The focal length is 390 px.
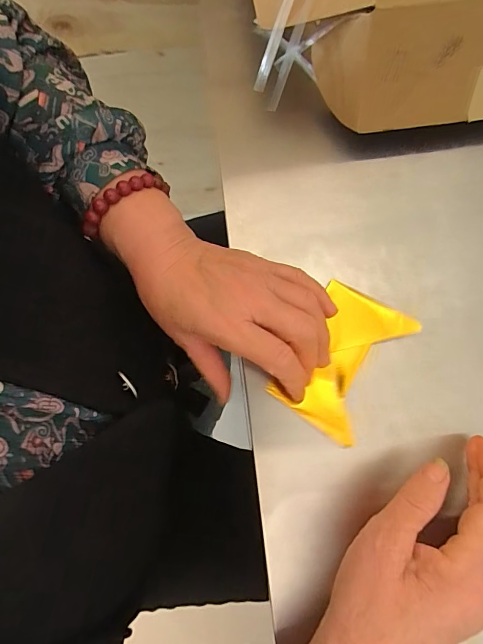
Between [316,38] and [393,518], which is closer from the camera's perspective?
[393,518]

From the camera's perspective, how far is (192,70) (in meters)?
0.57

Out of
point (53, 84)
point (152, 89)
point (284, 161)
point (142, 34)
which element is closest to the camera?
point (53, 84)

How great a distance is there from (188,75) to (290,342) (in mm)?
524

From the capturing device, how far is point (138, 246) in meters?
0.27

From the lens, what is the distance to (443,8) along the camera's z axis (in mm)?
243

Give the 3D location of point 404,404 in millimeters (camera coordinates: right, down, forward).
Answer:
(121, 60, 288)

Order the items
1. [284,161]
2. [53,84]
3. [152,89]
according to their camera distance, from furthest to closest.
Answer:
[284,161]
[152,89]
[53,84]

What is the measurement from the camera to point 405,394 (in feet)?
0.95

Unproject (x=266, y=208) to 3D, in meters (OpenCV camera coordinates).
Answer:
(0.067, -0.290, 0.974)

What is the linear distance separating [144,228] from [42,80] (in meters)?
0.13

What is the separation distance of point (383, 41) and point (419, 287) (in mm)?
181

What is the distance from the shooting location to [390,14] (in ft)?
0.81

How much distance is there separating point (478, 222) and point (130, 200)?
274 mm

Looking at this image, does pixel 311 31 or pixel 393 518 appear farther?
pixel 311 31

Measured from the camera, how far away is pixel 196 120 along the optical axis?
28.17 inches

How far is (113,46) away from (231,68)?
0.17m

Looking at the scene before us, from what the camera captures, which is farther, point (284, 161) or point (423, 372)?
point (284, 161)

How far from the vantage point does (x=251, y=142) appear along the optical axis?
30.58 inches

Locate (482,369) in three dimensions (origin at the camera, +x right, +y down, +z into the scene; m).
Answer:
(0.184, 0.035, 0.292)

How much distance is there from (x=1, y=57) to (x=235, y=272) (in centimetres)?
20.2

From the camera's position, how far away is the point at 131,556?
1.459 ft

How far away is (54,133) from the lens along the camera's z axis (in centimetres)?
26.2
